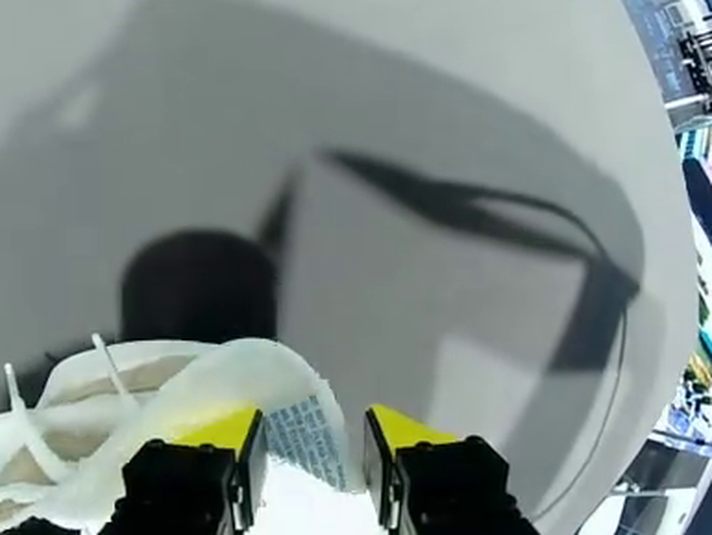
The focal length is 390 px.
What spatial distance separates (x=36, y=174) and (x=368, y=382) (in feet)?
0.64

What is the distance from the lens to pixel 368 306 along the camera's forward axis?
0.661 feet

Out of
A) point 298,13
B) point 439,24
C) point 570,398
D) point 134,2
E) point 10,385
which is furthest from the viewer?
point 570,398

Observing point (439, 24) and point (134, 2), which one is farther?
point (439, 24)

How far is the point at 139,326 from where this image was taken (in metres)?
0.15

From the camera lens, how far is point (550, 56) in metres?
0.29

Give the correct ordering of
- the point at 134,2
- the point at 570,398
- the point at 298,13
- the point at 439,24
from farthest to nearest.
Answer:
the point at 570,398
the point at 439,24
the point at 298,13
the point at 134,2

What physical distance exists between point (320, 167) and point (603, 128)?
313mm

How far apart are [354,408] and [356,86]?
0.17m

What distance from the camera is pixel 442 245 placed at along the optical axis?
223 mm

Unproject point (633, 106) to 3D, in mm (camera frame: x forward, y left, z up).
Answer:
(369, -352, 197)

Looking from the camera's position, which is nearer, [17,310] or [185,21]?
[17,310]

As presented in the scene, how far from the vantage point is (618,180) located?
329 millimetres

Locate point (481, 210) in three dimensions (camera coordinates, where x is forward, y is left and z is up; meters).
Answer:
(0.237, -0.080, 0.036)

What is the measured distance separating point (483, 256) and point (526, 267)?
0.04 meters

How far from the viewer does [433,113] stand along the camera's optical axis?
22.3cm

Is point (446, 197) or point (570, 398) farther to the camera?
point (570, 398)

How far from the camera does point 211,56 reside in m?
0.17

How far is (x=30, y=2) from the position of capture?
11.8 centimetres

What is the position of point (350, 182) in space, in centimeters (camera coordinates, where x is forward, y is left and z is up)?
(19.8, 0.3, 4.4)

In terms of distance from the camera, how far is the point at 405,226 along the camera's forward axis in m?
0.21

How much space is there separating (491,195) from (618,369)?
0.25 m

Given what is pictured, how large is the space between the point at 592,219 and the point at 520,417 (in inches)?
7.05
